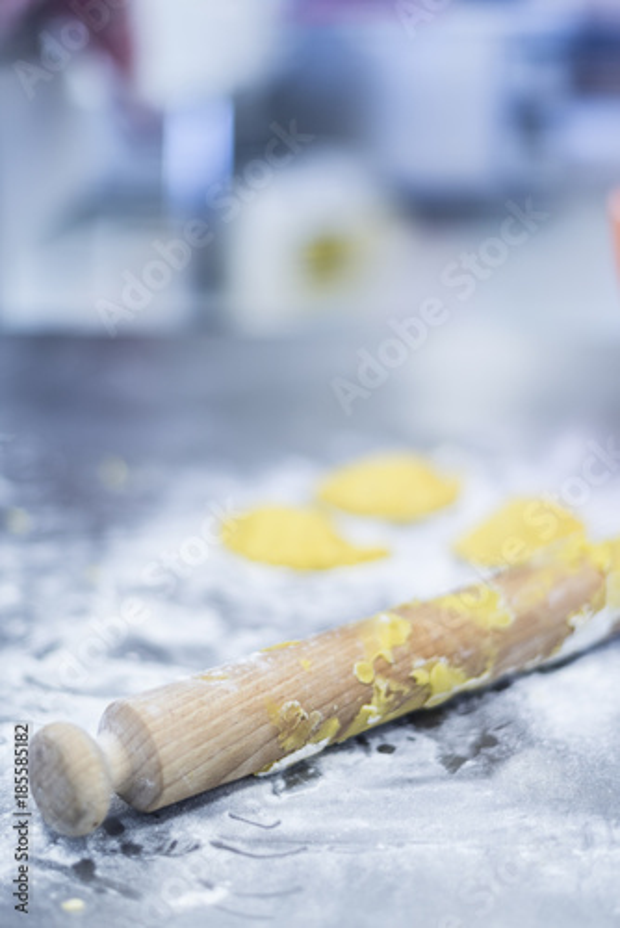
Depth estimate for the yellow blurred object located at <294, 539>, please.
Looks like 940 millimetres.
